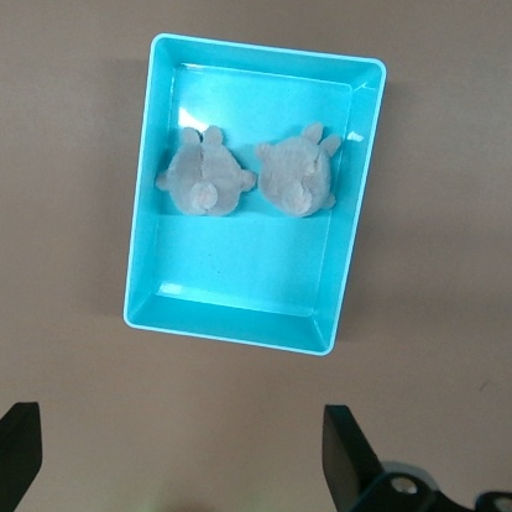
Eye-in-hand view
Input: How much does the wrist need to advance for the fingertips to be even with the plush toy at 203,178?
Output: 39 centimeters in the pointing direction.
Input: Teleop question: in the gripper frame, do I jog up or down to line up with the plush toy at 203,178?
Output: It's up.
